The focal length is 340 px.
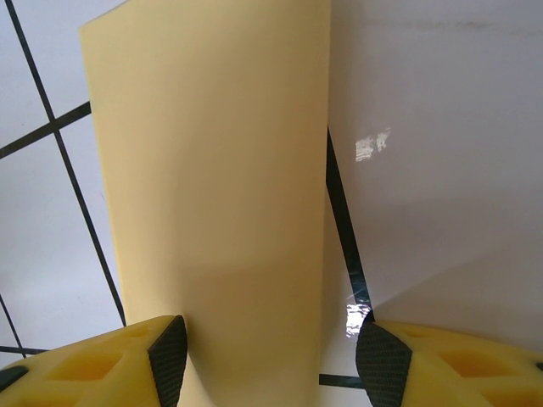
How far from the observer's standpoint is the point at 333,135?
0.259 ft

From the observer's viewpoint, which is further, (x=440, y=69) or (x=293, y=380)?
(x=293, y=380)

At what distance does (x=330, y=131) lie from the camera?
0.259 ft

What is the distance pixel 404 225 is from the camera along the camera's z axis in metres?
0.08

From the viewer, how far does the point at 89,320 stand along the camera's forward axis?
0.15 m

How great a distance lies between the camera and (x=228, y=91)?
0.09 metres

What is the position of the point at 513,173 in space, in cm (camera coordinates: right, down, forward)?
(4.8, -0.7, 6.5)

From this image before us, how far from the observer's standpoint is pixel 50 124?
124 millimetres

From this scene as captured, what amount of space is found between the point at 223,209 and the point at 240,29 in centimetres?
4.8

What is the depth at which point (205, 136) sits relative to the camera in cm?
9.5

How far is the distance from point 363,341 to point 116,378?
6.3 cm

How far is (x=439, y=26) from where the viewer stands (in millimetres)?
64

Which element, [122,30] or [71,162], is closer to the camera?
[122,30]

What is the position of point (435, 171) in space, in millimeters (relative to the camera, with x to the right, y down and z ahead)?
(35, -8, 71)

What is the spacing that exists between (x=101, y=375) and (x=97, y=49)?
93mm

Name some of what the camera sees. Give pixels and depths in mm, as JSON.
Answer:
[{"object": "sheet", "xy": [221, 170], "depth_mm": 95}]

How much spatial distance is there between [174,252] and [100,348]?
0.04 metres

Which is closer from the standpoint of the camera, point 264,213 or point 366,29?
point 366,29
